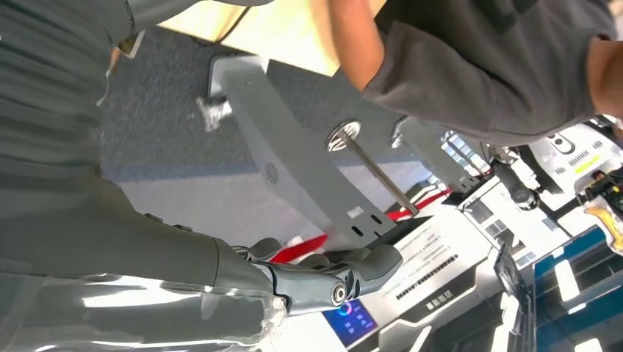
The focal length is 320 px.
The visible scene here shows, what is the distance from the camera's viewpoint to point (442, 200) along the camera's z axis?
335.5 centimetres

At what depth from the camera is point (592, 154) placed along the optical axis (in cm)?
144.0

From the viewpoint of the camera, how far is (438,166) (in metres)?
3.498

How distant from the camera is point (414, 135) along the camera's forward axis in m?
3.730

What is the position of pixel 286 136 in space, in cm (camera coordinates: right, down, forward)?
(-10.3, -18.5, 132.7)

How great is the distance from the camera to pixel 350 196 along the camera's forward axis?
48.15 inches

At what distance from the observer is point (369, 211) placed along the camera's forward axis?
1.185 m

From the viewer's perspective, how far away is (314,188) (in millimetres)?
1204

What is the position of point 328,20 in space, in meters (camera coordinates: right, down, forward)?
(0.026, -0.243, 0.477)

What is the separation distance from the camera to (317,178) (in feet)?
4.073

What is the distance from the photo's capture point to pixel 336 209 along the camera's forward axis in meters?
1.163
